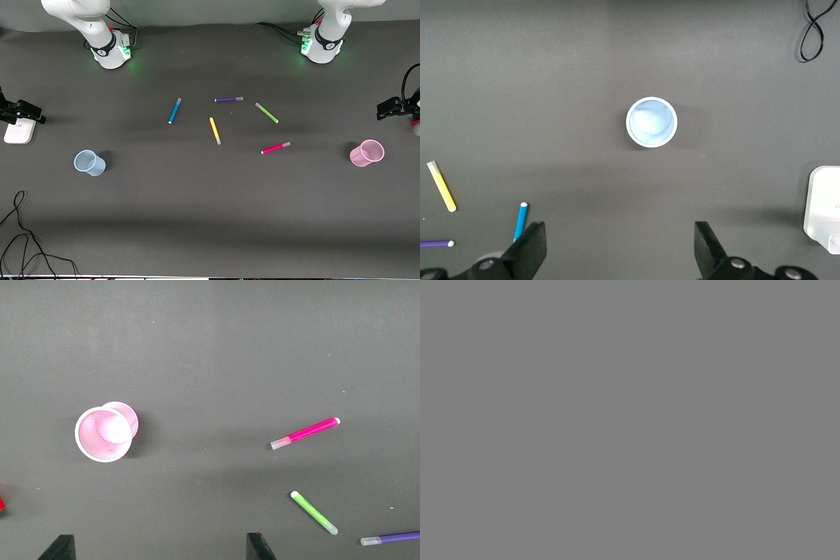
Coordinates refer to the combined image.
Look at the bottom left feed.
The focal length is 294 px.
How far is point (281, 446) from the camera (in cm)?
56.0
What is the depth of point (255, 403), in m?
0.54
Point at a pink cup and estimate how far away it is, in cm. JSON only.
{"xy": [106, 434], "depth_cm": 55.2}
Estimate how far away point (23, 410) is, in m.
0.55
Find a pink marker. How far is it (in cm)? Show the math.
Location: (305, 432)
Opposite edges: (269, 447), (339, 420)
Size in pixels = √((339 − 269)² + (447 − 420)²) = 75 px
Real size ≈ 13.9 cm
Distance = focal length × real size / size in pixels = 294 × 13.9 / 75 = 54.5 cm
